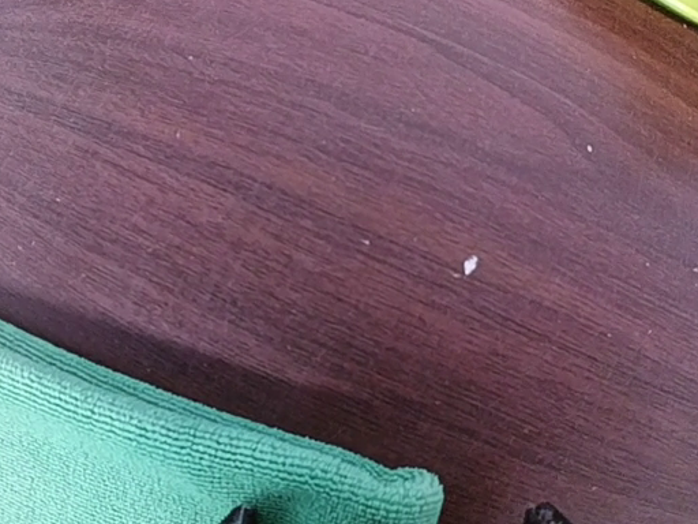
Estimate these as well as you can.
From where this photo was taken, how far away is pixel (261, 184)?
122 mm.

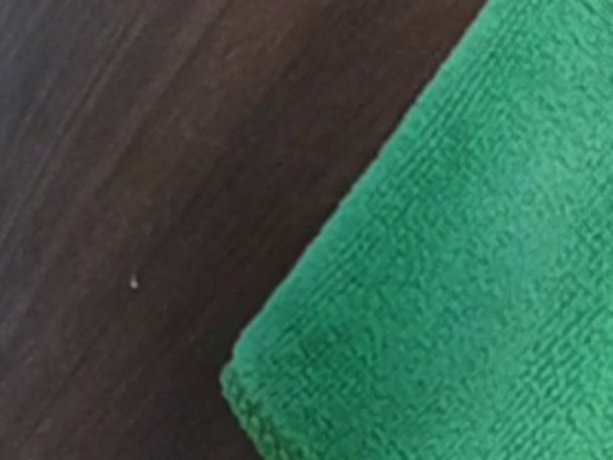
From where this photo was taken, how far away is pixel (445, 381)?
105 mm.

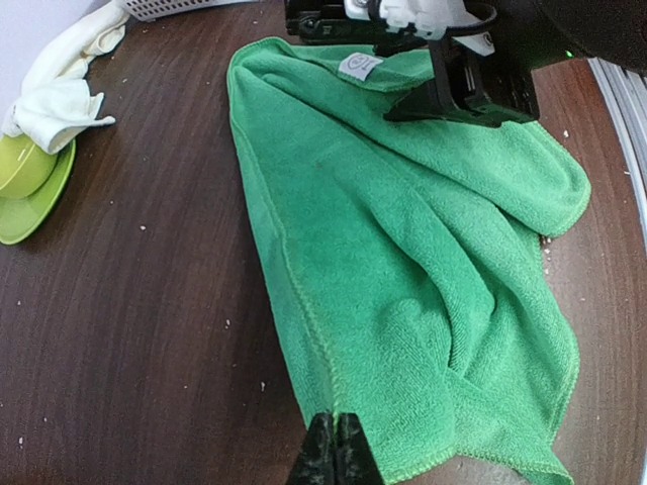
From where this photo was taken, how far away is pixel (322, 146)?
238 mm.

